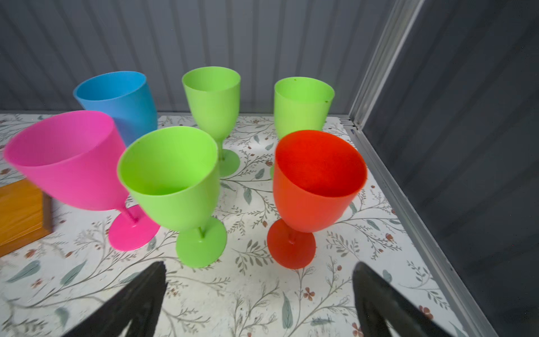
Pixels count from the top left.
[request] Quick one: depth of the red goblet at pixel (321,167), in inches? Digits only.
[reply] 8.9
[request] pointing line of jaws within 1.2 inches of the red goblet
Answer yes or no.
[reply] no
